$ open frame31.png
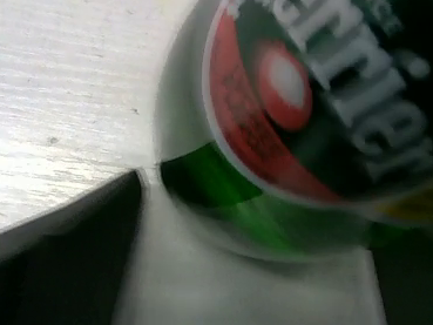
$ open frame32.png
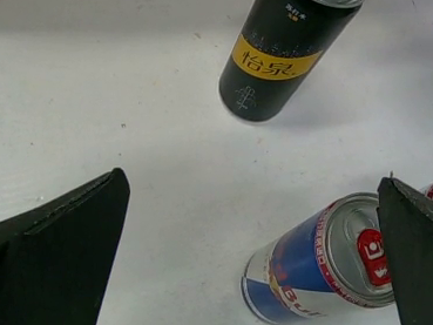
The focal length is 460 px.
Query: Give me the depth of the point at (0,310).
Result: 0.089 m
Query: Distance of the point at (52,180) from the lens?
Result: 0.318 m
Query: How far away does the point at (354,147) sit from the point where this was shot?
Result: 0.384 m
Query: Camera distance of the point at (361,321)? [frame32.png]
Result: 0.329 m
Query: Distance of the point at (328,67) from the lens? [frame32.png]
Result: 0.410 m
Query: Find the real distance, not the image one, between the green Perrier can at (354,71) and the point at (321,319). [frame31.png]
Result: 0.122 m
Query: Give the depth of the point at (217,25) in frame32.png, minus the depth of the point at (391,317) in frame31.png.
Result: 0.285 m
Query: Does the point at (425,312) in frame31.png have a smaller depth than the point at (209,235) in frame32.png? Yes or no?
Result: yes
